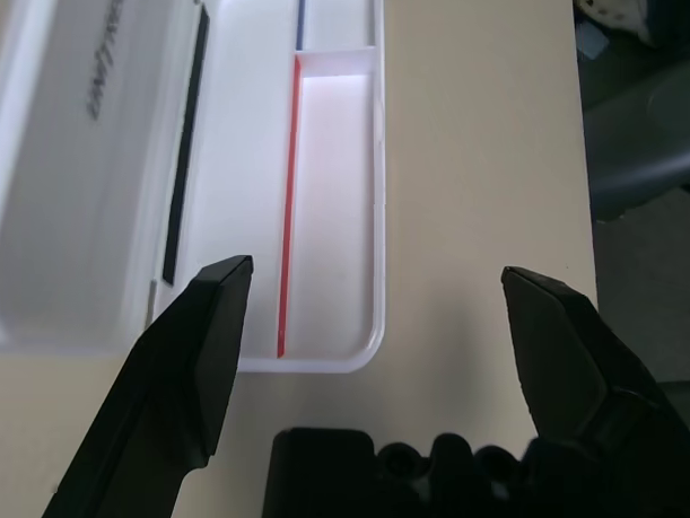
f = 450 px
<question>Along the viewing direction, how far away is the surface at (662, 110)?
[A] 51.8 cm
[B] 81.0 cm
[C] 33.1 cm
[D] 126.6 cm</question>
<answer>C</answer>
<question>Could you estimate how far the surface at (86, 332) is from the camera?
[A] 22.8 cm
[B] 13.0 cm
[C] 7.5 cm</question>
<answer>B</answer>
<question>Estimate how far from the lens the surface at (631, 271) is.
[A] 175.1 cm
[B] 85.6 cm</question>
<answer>B</answer>
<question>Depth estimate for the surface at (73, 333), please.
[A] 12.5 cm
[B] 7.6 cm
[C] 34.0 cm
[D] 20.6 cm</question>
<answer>A</answer>
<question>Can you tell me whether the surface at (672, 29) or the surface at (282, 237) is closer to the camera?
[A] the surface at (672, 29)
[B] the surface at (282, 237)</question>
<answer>B</answer>
